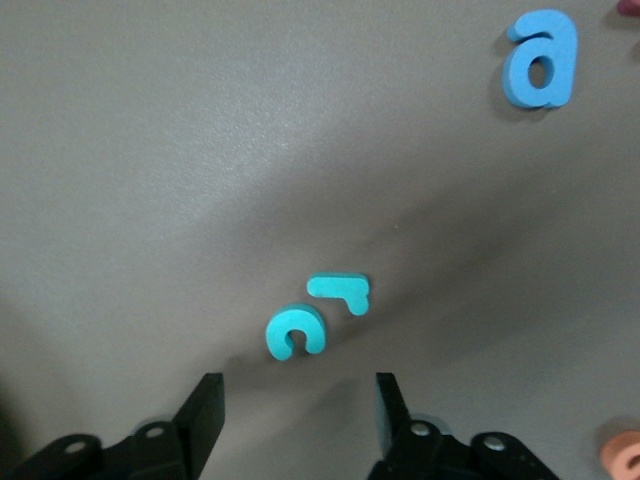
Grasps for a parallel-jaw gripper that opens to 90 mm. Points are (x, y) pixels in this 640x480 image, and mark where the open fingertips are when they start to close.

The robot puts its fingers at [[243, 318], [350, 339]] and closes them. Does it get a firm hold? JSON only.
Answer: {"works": true}

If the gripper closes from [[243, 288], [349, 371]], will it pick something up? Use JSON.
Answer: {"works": true}

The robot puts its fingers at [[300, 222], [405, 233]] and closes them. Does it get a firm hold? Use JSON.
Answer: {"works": false, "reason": "misses"}

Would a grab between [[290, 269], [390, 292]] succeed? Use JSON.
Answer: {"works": true}

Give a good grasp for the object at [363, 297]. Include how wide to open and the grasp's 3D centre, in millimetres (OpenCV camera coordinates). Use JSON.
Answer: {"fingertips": [[284, 269], [393, 305]], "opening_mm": 49, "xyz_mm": [7, 18, 164]}

